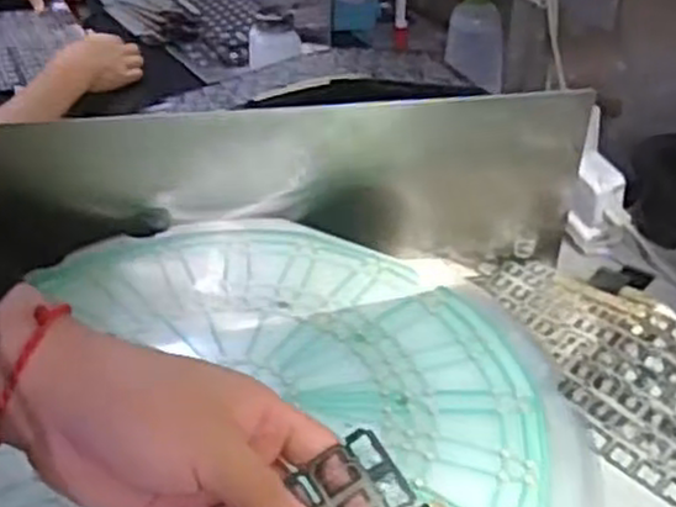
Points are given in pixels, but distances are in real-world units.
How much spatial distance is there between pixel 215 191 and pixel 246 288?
0.303ft

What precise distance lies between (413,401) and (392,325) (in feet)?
0.219

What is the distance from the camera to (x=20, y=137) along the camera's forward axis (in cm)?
60.9

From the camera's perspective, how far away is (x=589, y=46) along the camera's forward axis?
95.5cm

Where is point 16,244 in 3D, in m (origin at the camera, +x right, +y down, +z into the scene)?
(-0.231, -0.006, 0.621)

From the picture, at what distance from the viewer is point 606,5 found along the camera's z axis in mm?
930

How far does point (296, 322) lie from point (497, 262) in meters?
0.235

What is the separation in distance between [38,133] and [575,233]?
1.428 feet

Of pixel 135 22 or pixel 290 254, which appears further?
pixel 135 22

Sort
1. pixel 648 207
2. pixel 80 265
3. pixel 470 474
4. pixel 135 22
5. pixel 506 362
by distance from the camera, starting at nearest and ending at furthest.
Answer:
pixel 470 474 → pixel 506 362 → pixel 80 265 → pixel 648 207 → pixel 135 22

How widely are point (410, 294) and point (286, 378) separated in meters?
0.115

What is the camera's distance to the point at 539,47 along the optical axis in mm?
700

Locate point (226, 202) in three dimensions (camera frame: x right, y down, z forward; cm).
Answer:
(-8.3, -3.8, 64.5)

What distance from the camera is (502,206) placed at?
2.248ft

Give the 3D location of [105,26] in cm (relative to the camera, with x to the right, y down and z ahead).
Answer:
(-32.8, -31.9, 121.0)

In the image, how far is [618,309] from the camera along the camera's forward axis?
0.666m

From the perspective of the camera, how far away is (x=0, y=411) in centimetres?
34.2

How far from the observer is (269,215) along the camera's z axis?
652 mm

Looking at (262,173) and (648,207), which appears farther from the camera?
(648,207)

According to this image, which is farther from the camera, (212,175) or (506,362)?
(212,175)

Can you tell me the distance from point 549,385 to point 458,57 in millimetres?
556

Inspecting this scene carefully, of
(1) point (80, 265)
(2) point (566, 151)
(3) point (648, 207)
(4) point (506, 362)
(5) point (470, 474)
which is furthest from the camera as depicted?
(3) point (648, 207)

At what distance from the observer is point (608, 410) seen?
611 millimetres
